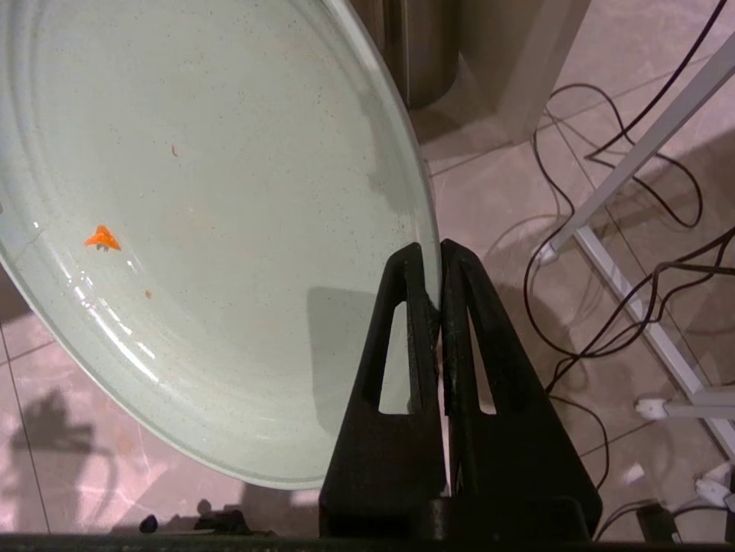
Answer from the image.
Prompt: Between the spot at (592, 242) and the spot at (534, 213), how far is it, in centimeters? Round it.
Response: Close to 20 centimeters.

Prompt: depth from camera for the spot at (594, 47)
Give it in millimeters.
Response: I'd say 1047 millimeters.

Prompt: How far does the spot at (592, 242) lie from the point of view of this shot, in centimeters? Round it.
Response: It's about 79 centimeters away.

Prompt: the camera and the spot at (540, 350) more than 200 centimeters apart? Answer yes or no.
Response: No.

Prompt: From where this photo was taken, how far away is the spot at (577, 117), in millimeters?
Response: 1009 millimeters, roughly.

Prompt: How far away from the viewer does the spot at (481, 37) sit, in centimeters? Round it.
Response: I'd say 93 centimeters.

